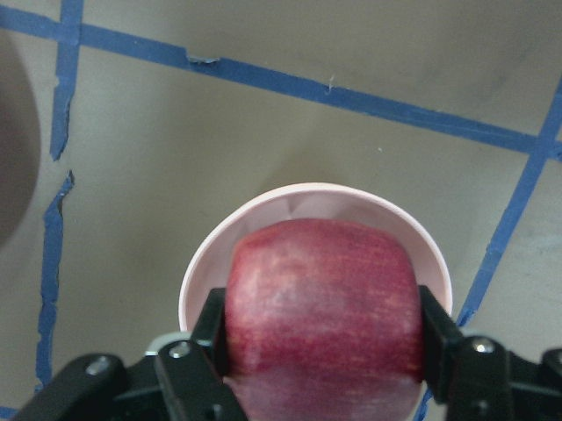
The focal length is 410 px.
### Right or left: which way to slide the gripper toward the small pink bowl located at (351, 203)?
right

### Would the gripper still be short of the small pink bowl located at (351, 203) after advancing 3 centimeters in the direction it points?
yes

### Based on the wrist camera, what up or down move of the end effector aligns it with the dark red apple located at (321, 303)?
up: 1.6 centimeters

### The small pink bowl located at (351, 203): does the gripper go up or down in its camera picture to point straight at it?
up

